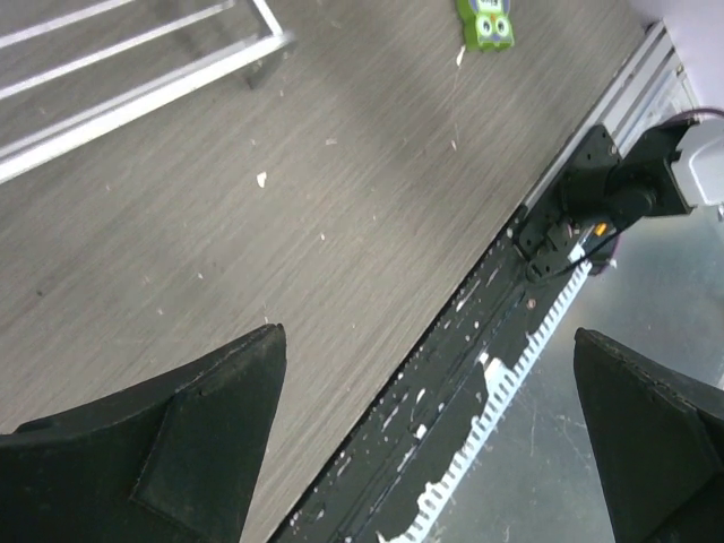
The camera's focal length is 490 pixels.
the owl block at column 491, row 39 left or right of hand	right
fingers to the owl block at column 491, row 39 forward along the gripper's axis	0.389 m
